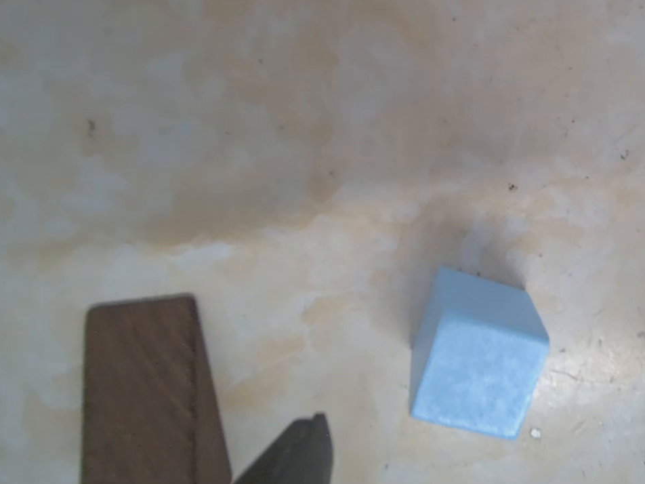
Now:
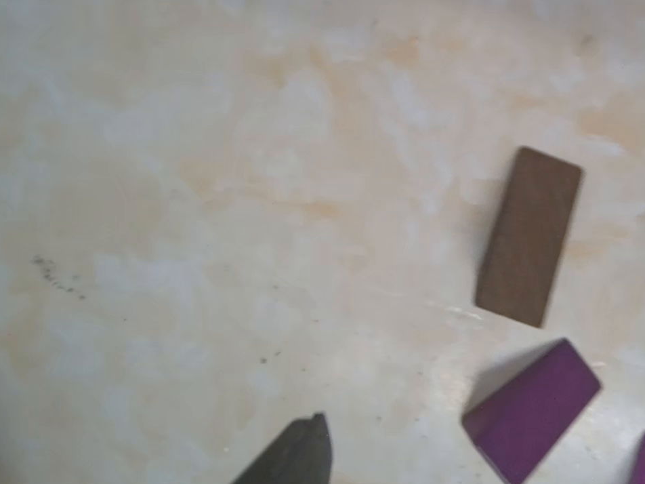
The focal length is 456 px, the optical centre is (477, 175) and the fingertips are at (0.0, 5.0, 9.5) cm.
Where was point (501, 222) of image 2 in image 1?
[88, 431]
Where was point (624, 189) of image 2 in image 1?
[264, 292]
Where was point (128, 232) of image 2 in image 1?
out of view
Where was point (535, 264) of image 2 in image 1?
[158, 467]
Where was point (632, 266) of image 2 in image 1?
[332, 376]
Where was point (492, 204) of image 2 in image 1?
[81, 405]
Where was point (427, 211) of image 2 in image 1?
[15, 446]
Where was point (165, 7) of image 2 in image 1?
out of view
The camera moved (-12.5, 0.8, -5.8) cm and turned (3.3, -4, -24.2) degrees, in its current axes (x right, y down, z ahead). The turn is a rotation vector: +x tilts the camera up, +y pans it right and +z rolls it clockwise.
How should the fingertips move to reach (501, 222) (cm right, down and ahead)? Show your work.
Same point in image 1: (88, 431)
Lens distortion: small
Without the rotation = (88, 431) rotated by (-3.3, 4, 24.2) degrees = (60, 278)
Parallax in x = 60 - 501 = -441 px
Pixels from centre = 60 - 477 = -417 px
Depth = (focal length · move right - pixels from centre · move ahead) / parallax = (456 · (-12.5) - (-417) · (-5.8)) / (-441) = (-5700 - 2418.6) / (-441) = -8118.6 / (-441) = 18.4 cm
Right of the camera = (x - centre x) · depth / focal length = (501 - 477) · 18.4 / 456 = 1.0 cm
Down from the camera = (y - centre y) · depth / focal length = (222 - 175) · 18.4 / 456 = 1.9 cm
Offset = (right, down, depth) - fingertips = (1.0, 1.9, 18.4) - (0.0, 5.0, 9.5) = (1.0, -3.1, 8.9) cm
Is that point where the fingertips would close? no
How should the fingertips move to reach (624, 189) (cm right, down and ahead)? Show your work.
Same point in image 1: (264, 292)
Lens distortion: small
Without the rotation = (264, 292) rotated by (-3.3, 4, 24.2) degrees = (265, 226)
Parallax in x = 265 - 624 = -359 px
Pixels from centre = 265 - 477 = -212 px
Depth = (focal length · move right - pixels from centre · move ahead) / parallax = (456 · (-12.5) - (-212) · (-5.8)) / (-359) = (-5700 - 1229.6) / (-359) = -6929.6 / (-359) = 19.3 cm
Right of the camera = (x - centre x) · depth / focal length = (624 - 477) · 19.3 / 456 = 6.2 cm
Down from the camera = (y - centre y) · depth / focal length = (189 - 175) · 19.3 / 456 = 0.6 cm
Offset = (right, down, depth) - fingertips = (6.2, 0.6, 19.3) - (0.0, 5.0, 9.5) = (6.2, -4.4, 9.8) cm
Is that point where the fingertips would close? no
